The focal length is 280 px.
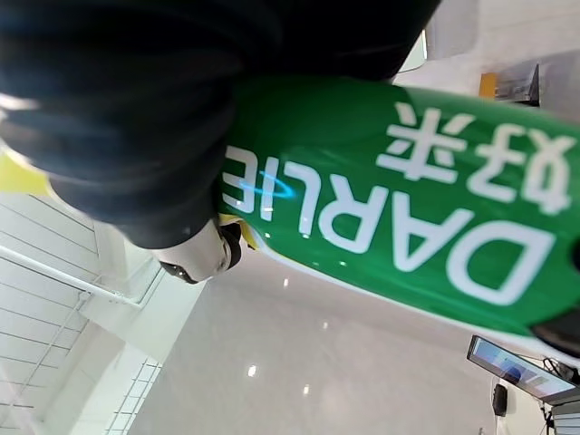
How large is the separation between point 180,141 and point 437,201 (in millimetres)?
61

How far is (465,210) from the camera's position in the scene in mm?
66

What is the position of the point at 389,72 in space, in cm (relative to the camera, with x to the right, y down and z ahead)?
(3.3, -4.6, 8.3)

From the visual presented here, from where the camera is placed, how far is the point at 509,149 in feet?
0.212

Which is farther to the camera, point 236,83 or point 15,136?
point 236,83

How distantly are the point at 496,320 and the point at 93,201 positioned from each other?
3.69 inches

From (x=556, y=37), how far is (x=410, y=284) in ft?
1.102

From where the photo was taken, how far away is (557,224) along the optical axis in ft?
0.200

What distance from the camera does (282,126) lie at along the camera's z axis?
7.7 centimetres

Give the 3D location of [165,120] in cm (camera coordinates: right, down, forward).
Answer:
(-2.3, -2.3, 5.8)

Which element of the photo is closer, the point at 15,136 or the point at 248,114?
the point at 15,136

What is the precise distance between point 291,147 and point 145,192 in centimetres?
3.9

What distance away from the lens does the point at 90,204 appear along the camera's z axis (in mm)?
68

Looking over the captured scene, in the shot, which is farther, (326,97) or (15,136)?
(326,97)

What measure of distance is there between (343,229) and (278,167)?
0.026 m

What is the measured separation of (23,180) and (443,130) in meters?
0.131

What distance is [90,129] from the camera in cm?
5.4

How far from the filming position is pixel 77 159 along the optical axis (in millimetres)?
58

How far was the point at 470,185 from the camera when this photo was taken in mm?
65

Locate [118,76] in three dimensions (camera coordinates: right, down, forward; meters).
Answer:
(-0.027, -0.027, 0.049)

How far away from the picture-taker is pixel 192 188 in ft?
0.234
